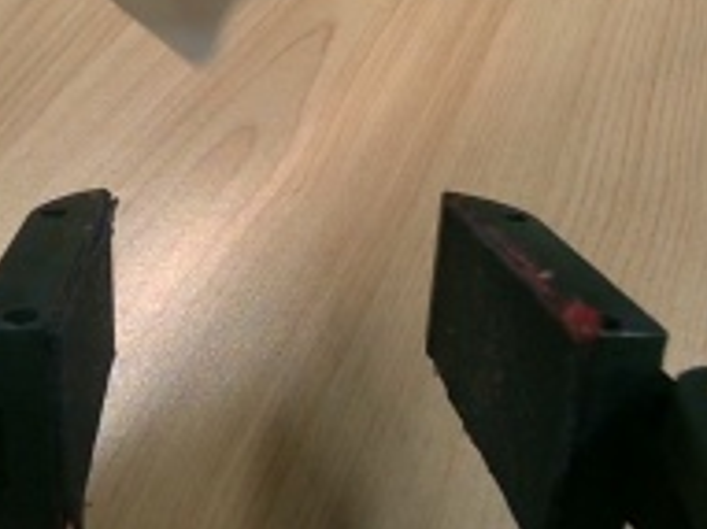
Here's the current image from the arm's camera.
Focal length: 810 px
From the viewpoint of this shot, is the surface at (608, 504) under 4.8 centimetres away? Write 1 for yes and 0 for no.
0
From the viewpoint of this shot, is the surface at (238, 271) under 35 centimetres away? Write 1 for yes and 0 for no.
1
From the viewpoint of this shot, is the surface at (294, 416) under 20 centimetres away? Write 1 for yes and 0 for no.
1
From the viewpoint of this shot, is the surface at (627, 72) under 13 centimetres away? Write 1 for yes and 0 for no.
0
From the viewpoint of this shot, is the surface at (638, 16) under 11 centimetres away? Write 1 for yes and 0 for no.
0
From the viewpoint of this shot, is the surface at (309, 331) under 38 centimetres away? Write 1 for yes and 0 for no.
1
